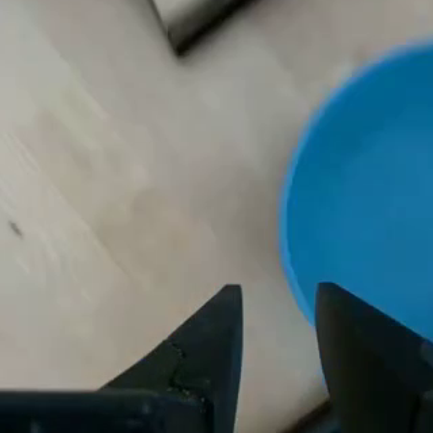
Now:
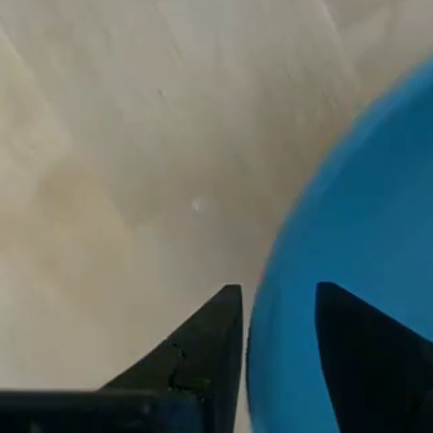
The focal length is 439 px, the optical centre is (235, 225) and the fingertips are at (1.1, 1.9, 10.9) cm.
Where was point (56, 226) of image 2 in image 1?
[143, 231]
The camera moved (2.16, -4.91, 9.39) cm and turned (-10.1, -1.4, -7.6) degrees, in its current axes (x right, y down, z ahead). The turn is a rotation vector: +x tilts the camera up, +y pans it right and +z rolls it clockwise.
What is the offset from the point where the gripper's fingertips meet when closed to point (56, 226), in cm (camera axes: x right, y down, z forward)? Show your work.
Same point in image 1: (143, 231)
Lens distortion: small
Corrected for the turn = (143, 231) rotated by (10.1, 1.4, 7.6) degrees = (158, 142)
Disparity in x = 158 - 56 = 102 px
Pixels from centre = 158 - 235 = -77 px
Depth = (focal length * move right - pixels from centre * move ahead) / disparity = (439 * 2.16 - (-77) * 9.39) / 102 = (948.24 - (-723.03)) / 102 = 1671.27 / 102 = 16.4 cm
Right of the camera = (x - centre x) * depth / focal length = (56 - 235) * 16.4 / 439 = -6.7 cm
Down from the camera = (y - centre y) * depth / focal length = (226 - 225) * 16.4 / 439 = 0.0 cm
Offset = (right, down, depth) - fingertips = (-6.7, 0.0, 16.4) - (1.1, 1.9, 10.9) = (-7.8, -1.9, 5.5) cm
Is that point where the fingertips would close? no
